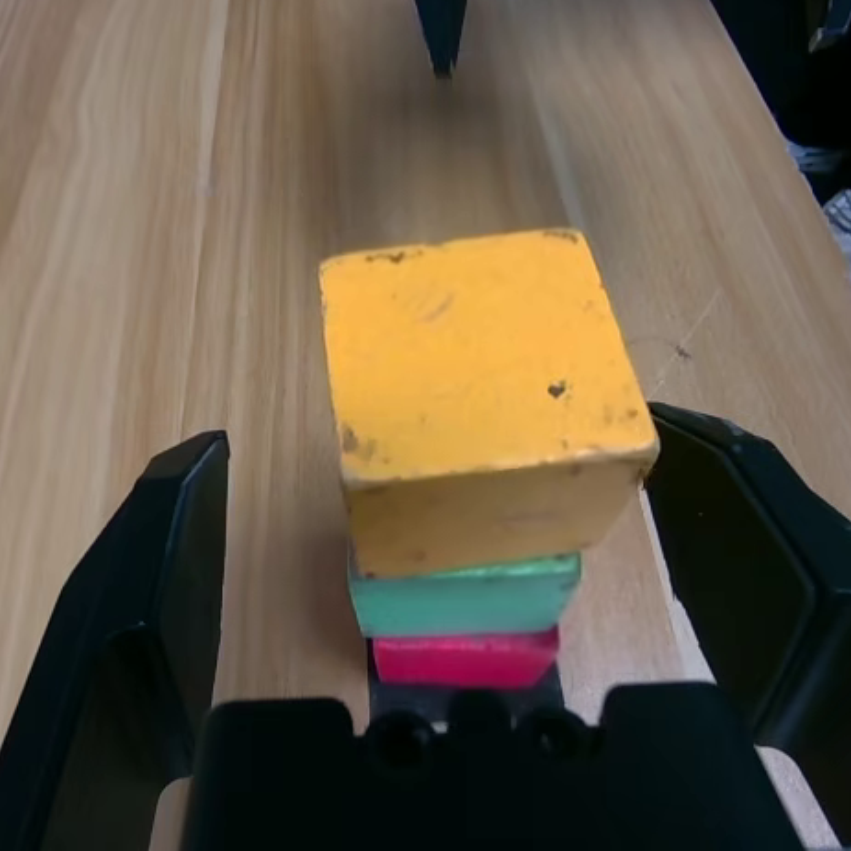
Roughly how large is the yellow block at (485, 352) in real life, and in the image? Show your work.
Real span ≈ 5.1 cm
Opposite edges: (469, 239), (514, 559)
Span in the image = √((514 - 469)² + (559 - 239)²) = 323 px
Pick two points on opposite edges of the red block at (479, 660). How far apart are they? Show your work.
Real span ≈ 4.1 cm
Opposite edges: (378, 667), (556, 656)
Span in the image = √((556 - 378)² + (667 - 656)²) = 178 px
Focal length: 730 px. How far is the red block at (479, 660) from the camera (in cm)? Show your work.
Distance from the camera = focal length · real span / span in the image = 730 · 4.1 / 178 = 16.8 cm
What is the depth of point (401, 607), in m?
0.14
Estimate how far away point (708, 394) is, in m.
0.23
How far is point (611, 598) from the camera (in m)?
0.20
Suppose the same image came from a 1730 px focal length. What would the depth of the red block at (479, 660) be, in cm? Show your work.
Distance from the camera = focal length · real span / span in the image = 1730 · 4.1 / 178 = 39.8 cm
